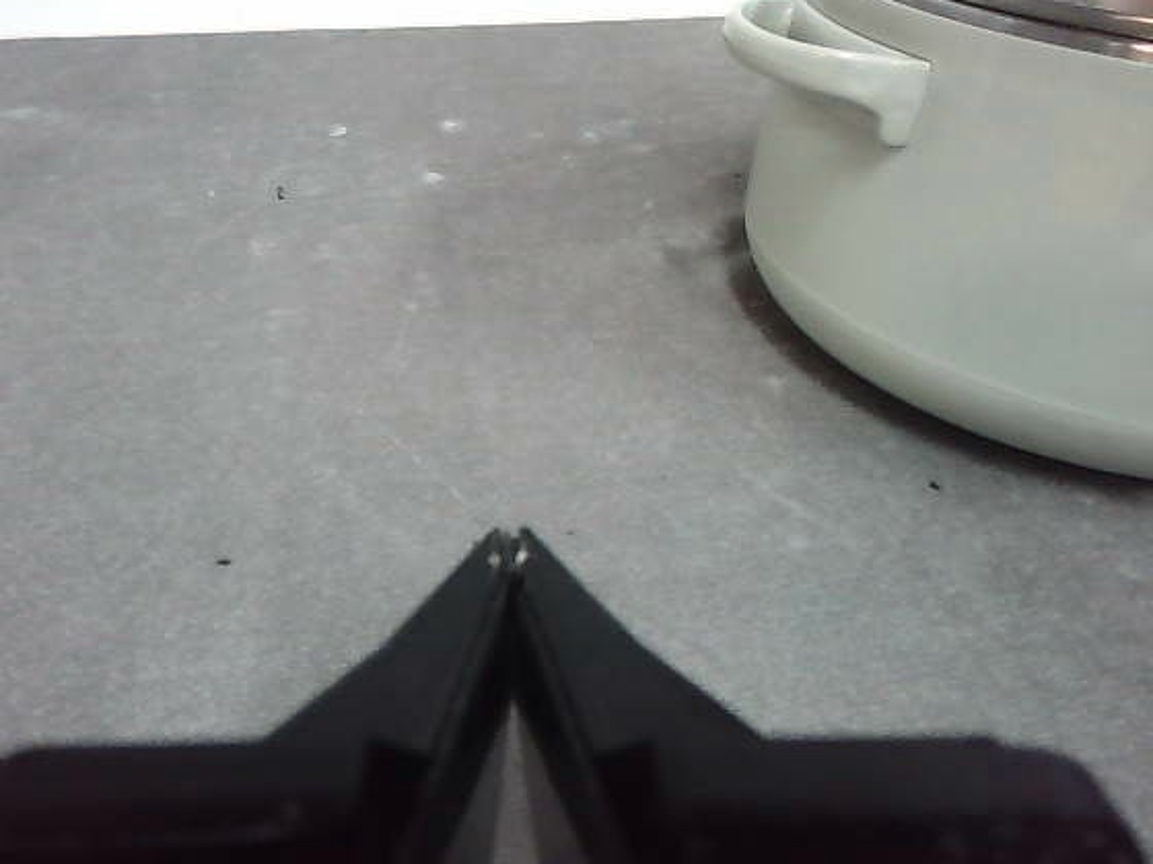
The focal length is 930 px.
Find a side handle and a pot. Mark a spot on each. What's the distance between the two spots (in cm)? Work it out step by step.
Side handle: at (861, 73), depth ≈ 26.5 cm
Pot: at (950, 194), depth ≈ 27.1 cm
Difference in the image plane ≈ 4.3 cm
Depth difference = 27.1 − 26.5 = 0.6 cm
Straight-line distance = √(difference in the image plane² + depth difference²) = √(4.3² + 0.6²) = 4.3 cm
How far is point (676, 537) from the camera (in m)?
0.285
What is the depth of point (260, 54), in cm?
67.1
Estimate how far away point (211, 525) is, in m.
0.287
